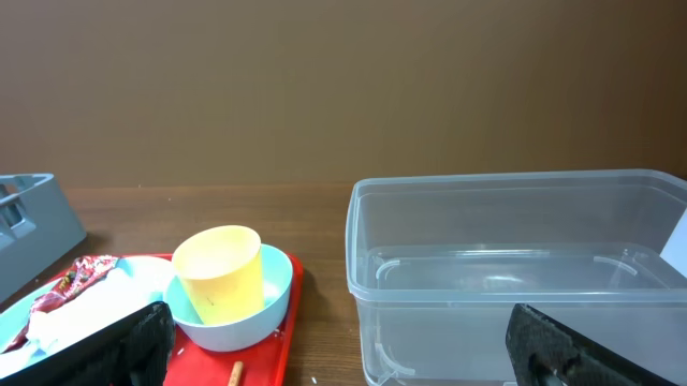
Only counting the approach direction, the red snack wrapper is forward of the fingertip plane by 10.0 inches.
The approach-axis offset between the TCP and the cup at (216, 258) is 7.3 inches.
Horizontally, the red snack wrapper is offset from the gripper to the left.
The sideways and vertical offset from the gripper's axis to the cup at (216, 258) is 4.4 inches left and 4.4 inches down.
